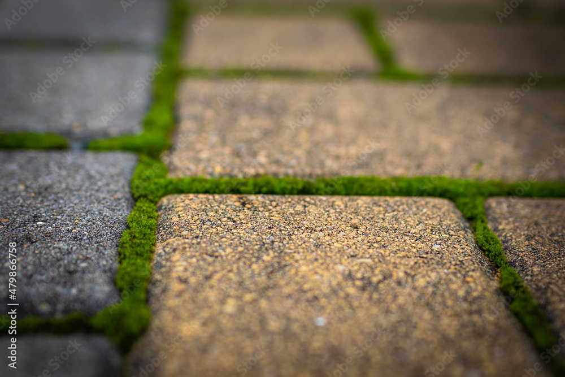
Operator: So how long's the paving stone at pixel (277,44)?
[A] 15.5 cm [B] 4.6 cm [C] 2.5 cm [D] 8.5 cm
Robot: [A]
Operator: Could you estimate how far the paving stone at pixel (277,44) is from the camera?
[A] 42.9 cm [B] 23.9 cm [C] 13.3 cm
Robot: [A]
